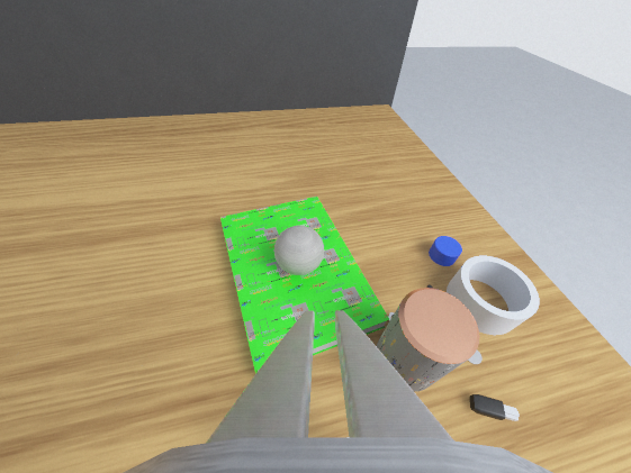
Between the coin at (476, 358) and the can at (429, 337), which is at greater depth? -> the coin
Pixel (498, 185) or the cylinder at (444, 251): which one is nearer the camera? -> the cylinder at (444, 251)
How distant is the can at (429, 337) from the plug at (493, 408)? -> 141 mm
